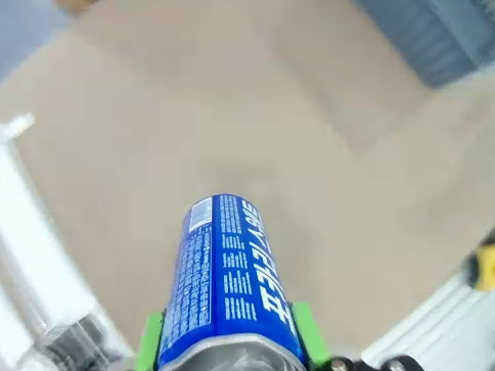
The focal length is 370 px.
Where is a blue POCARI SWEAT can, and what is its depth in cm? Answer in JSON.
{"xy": [230, 358], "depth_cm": 10.6}
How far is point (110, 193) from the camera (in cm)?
43.7
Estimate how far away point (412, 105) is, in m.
0.426
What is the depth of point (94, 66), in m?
0.432
